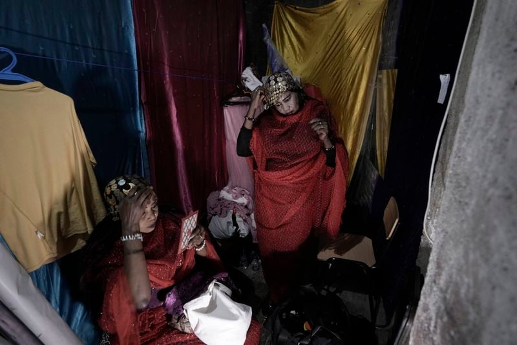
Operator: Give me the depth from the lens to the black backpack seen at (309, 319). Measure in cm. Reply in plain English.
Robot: The black backpack seen at (309, 319) lies at roughly 155.0cm from the camera.
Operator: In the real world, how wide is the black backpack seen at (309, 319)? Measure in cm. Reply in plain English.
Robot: The true width of the black backpack seen at (309, 319) is 32.0cm.
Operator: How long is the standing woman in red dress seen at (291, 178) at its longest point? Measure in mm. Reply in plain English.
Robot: From one end to the other, the standing woman in red dress seen at (291, 178) is roughly 1360mm.
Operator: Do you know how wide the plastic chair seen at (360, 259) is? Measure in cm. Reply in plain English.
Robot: The width of the plastic chair seen at (360, 259) is 42.6cm.
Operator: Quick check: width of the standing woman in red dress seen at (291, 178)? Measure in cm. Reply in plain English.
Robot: The estimated width of the standing woman in red dress seen at (291, 178) is 58.6cm.
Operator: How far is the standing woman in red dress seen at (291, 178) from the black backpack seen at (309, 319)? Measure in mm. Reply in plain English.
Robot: distance from the standing woman in red dress seen at (291, 178) to the black backpack seen at (309, 319) is roughly 785mm
